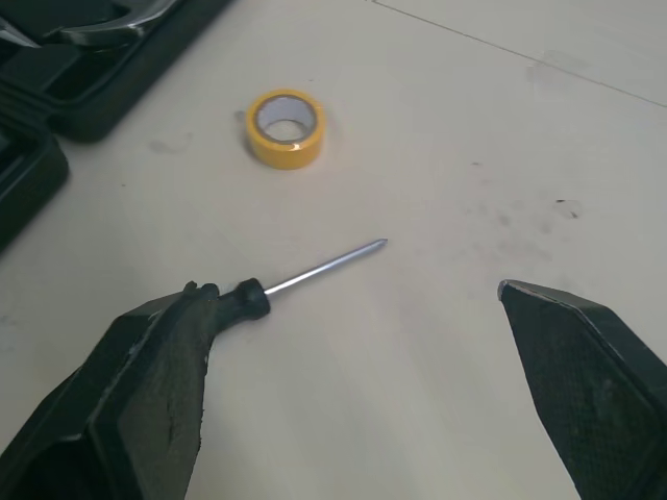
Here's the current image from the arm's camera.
Question: how wide is the tape roll, more than 7 cm?
Answer: no

